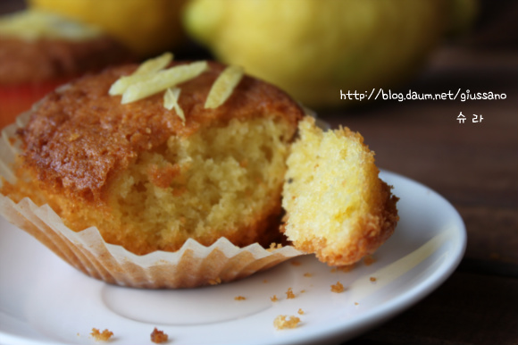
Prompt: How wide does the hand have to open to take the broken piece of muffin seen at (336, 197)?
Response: 2.3 cm

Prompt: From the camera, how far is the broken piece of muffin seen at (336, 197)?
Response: 19.5 cm

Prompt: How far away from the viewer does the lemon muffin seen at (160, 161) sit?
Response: 21.3 cm

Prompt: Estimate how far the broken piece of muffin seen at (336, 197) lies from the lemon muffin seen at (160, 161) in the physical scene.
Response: 4.5 cm

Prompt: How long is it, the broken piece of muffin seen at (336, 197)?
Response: 3.3 cm

